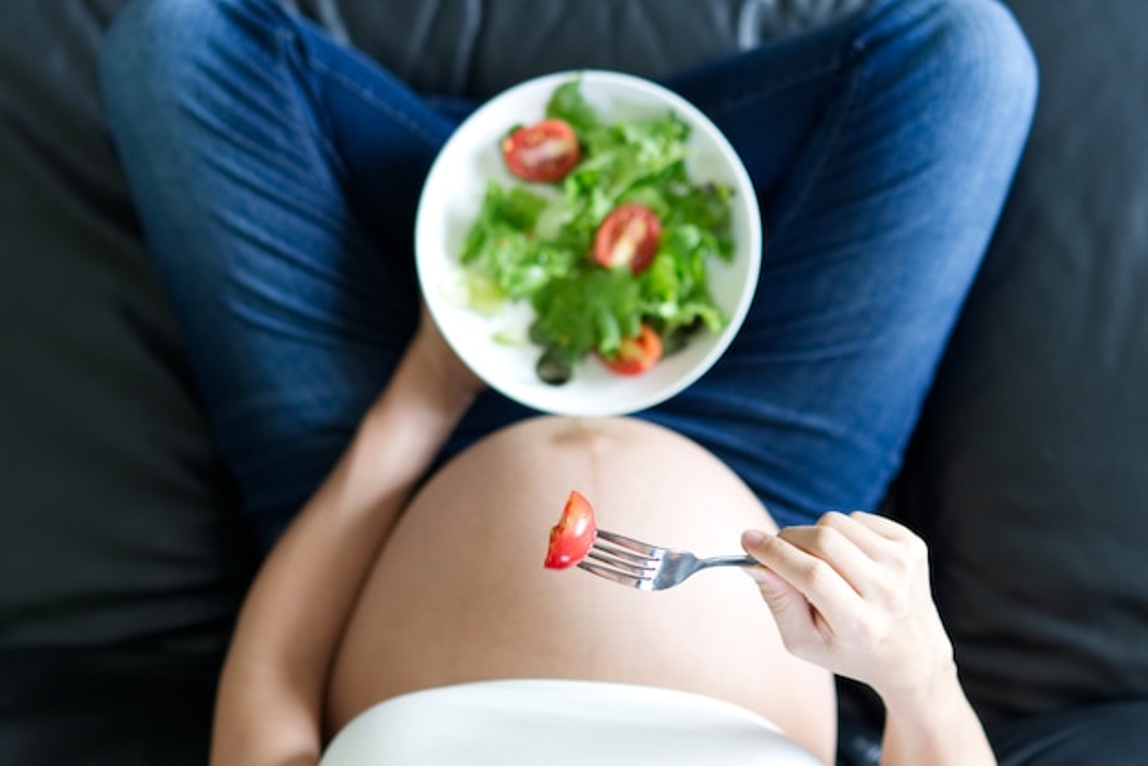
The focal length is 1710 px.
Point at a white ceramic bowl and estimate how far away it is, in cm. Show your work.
Position in the image: (466, 202)
Endpoints: (422, 191), (741, 316)
Size in pixels = √((741 - 422)² + (316 - 191)²) = 343 px
Actual size ≈ 18.5 cm
Distance from the camera = focal length × actual size / size in pixels = 1710 × 18.5 / 343 = 92.2 cm
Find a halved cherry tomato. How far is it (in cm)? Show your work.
Position in the image: (541, 151)
Endpoints: (503, 158), (576, 143)
Size in pixels = √((576 - 503)² + (158 - 143)²) = 75 px
Actual size ≈ 4.1 cm
Distance from the camera = focal length × actual size / size in pixels = 1710 × 4.1 / 75 = 93.5 cm
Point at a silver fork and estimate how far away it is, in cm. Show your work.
Position in the image: (648, 563)
Endpoints: (582, 559), (756, 565)
Size in pixels = √((756 - 582)² + (565 - 559)²) = 174 px
Actual size ≈ 7.3 cm
Distance from the camera = focal length × actual size / size in pixels = 1710 × 7.3 / 174 = 71.7 cm
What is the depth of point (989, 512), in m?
0.944
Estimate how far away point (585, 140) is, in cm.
94.6
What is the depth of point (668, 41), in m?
1.064
